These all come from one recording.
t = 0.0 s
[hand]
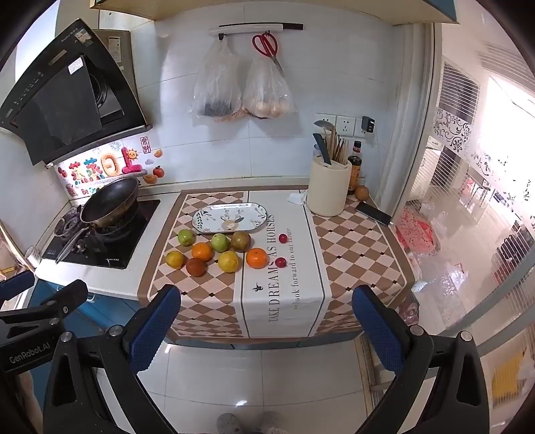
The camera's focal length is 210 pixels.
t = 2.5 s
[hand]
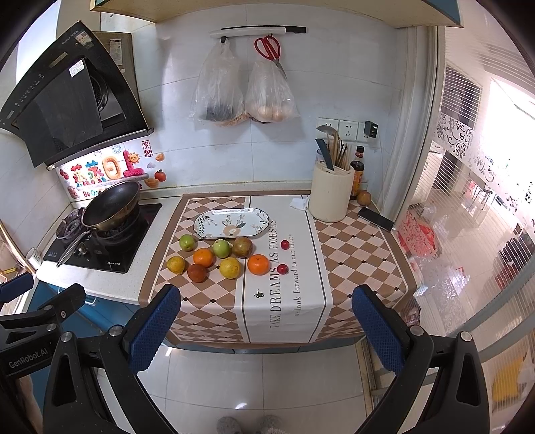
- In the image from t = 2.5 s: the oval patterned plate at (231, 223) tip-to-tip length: 28.7 cm
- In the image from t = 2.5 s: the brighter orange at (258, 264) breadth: 6.8 cm
